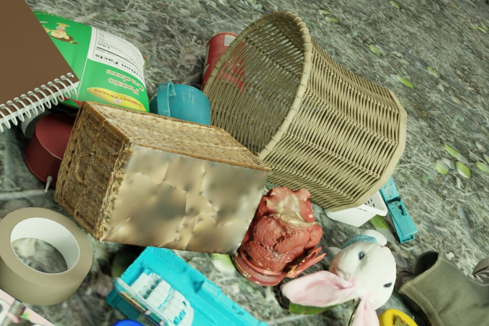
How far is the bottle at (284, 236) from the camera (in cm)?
70.6
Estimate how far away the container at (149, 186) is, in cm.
65.0
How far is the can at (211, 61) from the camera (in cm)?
99.8
